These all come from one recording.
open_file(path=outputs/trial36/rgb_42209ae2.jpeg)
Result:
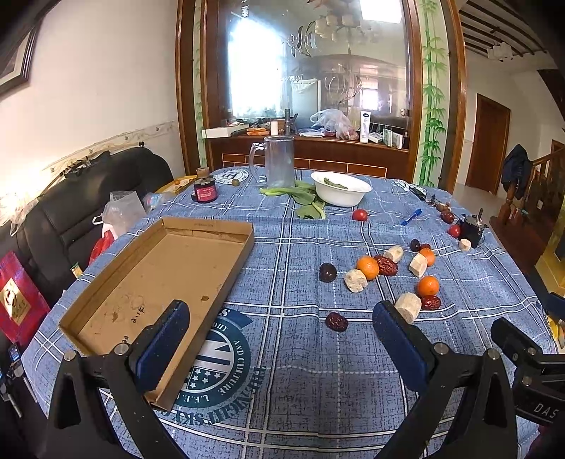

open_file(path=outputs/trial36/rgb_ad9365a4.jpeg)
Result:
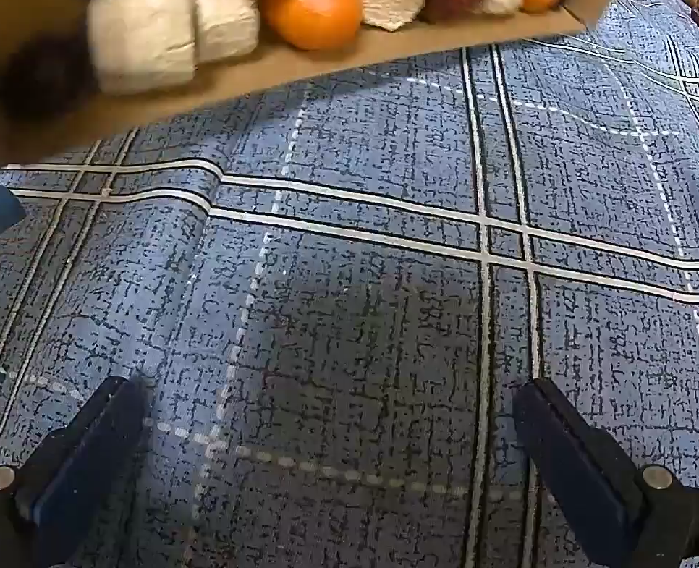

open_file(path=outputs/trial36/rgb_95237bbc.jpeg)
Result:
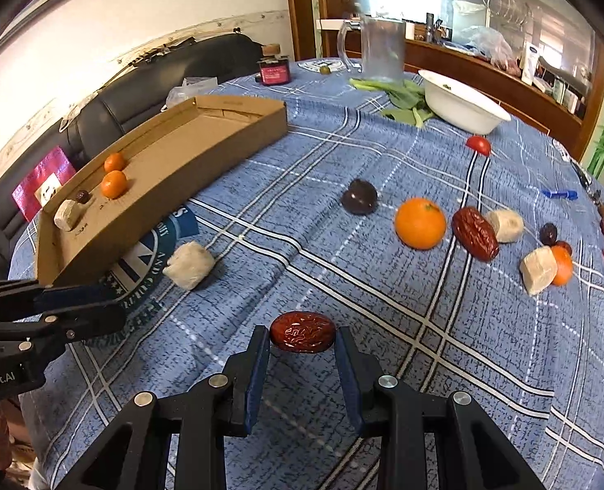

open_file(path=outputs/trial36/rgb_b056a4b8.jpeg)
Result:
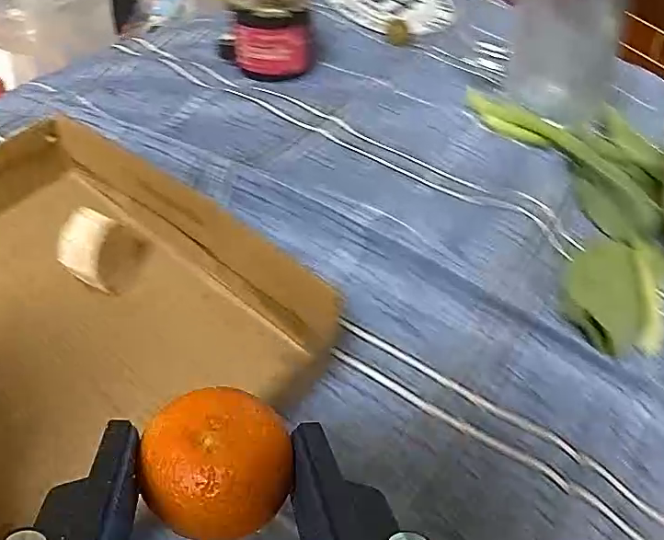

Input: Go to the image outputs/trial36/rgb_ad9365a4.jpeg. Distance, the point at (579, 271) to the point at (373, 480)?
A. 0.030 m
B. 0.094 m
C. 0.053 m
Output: B
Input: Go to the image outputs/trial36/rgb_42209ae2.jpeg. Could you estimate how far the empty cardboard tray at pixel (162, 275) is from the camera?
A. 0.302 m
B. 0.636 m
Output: A
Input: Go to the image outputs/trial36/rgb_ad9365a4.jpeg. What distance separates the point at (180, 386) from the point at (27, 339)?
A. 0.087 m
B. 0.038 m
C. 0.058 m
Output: C
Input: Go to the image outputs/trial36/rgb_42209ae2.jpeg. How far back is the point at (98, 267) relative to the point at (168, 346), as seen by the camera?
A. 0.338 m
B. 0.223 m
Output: B
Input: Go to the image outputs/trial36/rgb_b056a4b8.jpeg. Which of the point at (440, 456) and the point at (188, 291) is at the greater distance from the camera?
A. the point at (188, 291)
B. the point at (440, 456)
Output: A
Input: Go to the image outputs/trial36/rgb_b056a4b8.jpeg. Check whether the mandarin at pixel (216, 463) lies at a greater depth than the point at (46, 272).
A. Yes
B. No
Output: B
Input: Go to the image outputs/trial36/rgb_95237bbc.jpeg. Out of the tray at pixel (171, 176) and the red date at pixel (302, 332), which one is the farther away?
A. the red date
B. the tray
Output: B
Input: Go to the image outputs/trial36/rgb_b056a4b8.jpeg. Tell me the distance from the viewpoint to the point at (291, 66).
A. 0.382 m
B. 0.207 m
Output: A
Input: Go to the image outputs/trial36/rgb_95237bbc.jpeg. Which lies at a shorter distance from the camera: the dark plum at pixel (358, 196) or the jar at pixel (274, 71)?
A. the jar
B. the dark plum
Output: B
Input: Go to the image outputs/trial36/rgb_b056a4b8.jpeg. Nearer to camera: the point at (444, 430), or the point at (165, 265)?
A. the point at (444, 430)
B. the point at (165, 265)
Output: A
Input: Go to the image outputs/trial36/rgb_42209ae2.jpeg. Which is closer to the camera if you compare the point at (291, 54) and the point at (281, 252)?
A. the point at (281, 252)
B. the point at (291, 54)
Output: A
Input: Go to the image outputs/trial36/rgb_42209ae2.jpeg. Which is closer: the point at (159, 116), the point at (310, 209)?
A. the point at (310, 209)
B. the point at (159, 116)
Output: A
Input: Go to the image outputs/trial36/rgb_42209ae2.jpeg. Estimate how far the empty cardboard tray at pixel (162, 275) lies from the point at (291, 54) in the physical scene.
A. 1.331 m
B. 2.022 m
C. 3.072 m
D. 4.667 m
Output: A
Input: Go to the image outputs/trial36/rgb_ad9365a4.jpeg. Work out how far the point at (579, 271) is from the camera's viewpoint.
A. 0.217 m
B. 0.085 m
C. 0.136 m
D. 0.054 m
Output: C
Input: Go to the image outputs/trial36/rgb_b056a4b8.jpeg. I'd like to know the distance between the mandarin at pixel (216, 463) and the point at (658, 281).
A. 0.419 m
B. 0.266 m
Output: B
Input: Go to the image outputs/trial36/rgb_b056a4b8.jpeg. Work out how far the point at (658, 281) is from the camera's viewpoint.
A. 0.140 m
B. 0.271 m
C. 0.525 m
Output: B
